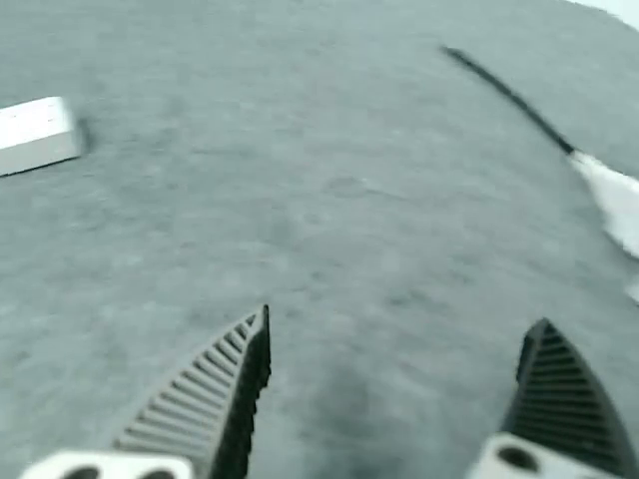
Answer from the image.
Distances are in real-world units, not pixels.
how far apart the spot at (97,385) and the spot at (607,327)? 189 millimeters
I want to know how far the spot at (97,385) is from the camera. 151 millimeters
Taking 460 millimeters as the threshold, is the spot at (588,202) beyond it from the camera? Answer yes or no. no
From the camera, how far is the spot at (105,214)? 178 millimeters
